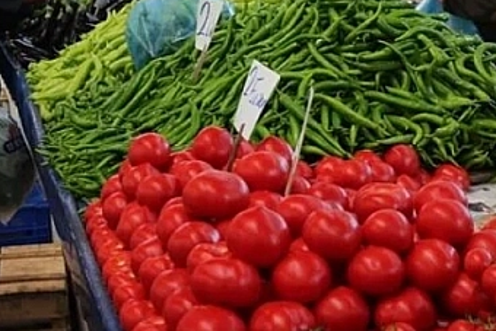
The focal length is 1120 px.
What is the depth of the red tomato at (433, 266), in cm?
174.6
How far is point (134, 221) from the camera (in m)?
2.29
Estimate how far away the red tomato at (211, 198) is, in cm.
201.0
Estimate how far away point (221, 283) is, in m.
1.75
